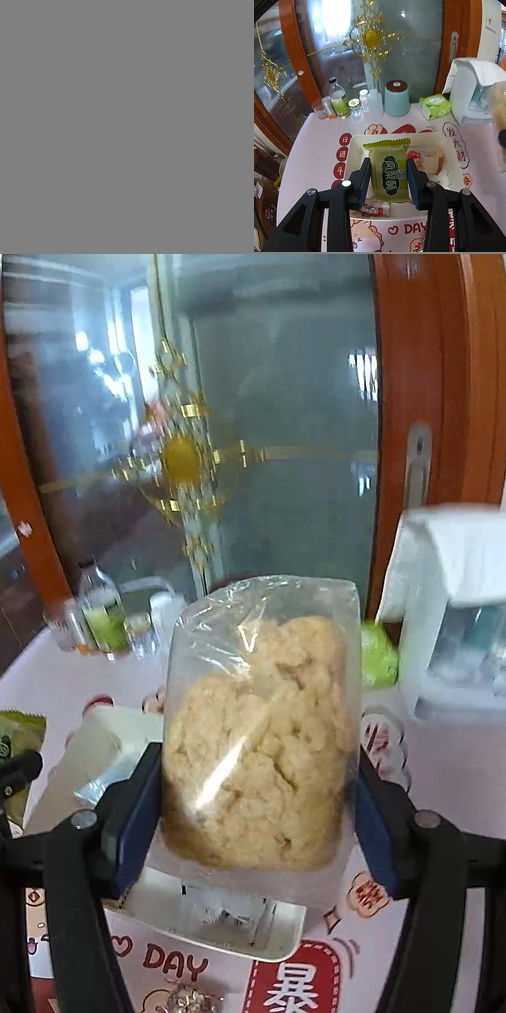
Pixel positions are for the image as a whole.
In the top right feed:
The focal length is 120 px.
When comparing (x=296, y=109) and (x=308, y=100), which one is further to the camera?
(x=296, y=109)

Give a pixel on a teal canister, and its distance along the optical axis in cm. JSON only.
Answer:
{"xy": [397, 99], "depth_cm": 46.1}

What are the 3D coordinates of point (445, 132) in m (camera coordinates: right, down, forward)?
(0.271, 0.026, 0.441)

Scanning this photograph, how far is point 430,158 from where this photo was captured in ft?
1.08

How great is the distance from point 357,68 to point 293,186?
1.894 feet

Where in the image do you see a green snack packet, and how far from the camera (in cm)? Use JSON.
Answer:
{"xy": [388, 170], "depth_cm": 10.5}

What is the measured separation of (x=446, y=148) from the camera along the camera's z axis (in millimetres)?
345

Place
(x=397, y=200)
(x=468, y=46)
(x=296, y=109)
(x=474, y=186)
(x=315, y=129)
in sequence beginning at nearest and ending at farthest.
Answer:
1. (x=397, y=200)
2. (x=474, y=186)
3. (x=468, y=46)
4. (x=315, y=129)
5. (x=296, y=109)

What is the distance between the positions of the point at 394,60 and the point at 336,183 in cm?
53.4

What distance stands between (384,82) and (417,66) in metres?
0.18

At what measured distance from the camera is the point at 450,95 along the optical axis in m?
0.47

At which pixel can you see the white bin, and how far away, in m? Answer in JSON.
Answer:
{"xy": [353, 147], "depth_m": 0.370}

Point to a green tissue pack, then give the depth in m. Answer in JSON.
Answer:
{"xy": [435, 107], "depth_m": 0.461}

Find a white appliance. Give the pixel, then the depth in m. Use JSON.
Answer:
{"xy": [471, 91], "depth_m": 0.320}

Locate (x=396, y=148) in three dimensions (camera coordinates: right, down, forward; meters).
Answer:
(0.016, 0.022, 0.113)

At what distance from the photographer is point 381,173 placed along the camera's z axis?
105 mm

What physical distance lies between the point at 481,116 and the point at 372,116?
0.49 meters

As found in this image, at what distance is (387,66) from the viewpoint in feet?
1.59

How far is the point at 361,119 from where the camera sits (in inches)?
21.37

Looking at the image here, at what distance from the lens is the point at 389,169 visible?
4.13 inches

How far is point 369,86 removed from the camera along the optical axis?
553 millimetres

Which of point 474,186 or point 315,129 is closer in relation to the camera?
point 474,186
